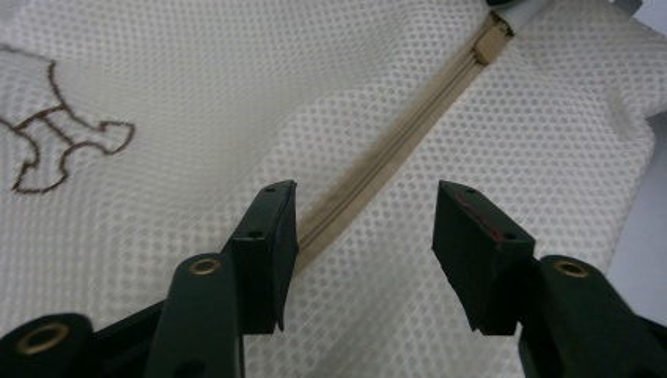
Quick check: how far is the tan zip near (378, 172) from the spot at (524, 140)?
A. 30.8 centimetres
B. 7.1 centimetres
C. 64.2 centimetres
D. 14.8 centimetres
B. 7.1 centimetres

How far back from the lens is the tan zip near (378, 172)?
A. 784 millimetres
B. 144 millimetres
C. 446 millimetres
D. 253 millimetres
B. 144 millimetres

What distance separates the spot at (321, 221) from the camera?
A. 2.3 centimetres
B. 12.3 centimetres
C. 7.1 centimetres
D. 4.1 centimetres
B. 12.3 centimetres

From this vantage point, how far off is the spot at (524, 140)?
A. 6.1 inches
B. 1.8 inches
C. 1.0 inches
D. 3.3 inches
A. 6.1 inches

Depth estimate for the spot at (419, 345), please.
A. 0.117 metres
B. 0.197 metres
A. 0.117 metres

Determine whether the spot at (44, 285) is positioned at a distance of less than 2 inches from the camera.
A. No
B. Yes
A. No

